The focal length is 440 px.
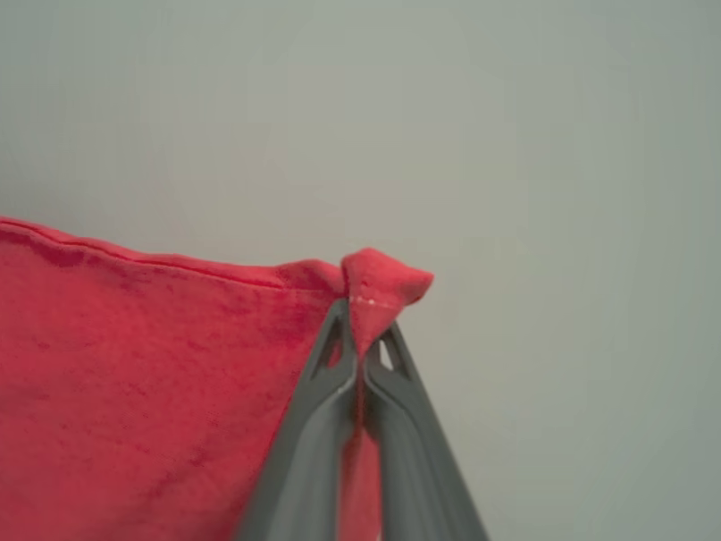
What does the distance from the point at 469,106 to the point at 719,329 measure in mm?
222

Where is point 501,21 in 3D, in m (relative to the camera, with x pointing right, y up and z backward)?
(0.095, 0.168, -0.299)

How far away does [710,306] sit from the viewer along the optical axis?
0.291 metres

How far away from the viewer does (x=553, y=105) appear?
0.983 feet

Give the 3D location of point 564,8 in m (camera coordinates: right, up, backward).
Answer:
(0.133, 0.171, -0.288)

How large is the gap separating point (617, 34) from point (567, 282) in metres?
0.164

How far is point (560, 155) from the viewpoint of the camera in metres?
0.304

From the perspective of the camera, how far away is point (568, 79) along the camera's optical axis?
0.295m

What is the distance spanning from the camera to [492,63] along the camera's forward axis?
30.4 centimetres

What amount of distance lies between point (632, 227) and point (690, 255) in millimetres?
39

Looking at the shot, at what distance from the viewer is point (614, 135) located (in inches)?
11.55

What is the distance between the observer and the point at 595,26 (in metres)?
0.286

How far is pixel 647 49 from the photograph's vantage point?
280 millimetres

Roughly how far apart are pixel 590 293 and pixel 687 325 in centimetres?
6.3
